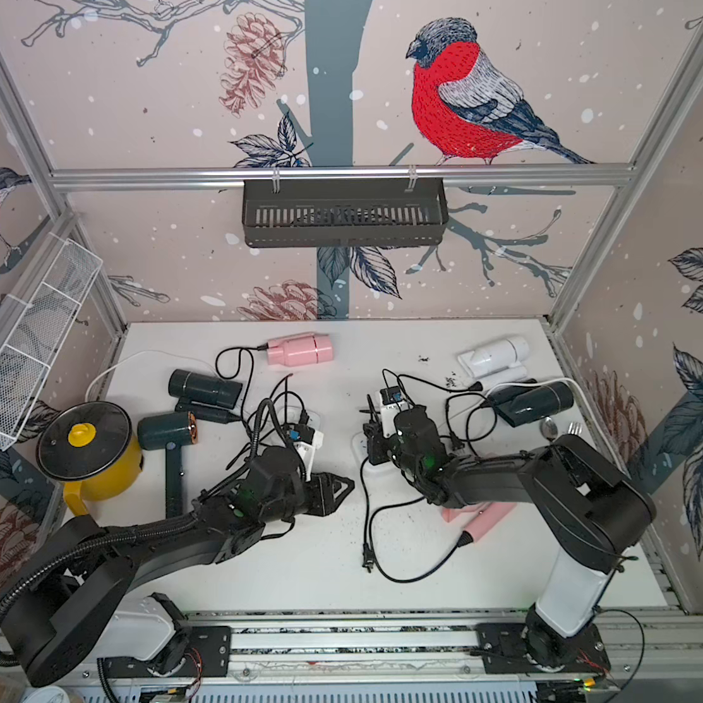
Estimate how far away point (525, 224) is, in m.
1.055
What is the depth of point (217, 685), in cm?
71.6
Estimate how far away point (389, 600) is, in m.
0.807
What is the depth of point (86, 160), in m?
0.931
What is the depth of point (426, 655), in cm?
75.3
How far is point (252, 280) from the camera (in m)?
1.168
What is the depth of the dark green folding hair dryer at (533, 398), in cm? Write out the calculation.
Real size ~ 17.7 cm
Endpoints: (496, 410), (570, 386)
Size in pixels = sqrt((570 - 496)**2 + (410 - 386)**2) = 78 px
Focal length ~ 460 px
Depth = focal length * real size / size in pixels = 460 * 17.7 / 78 = 104.4 cm
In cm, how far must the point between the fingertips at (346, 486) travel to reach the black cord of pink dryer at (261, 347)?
45.7
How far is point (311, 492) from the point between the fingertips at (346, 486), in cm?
10.6
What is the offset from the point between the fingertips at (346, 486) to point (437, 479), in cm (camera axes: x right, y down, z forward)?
13.3, -4.2, -11.7
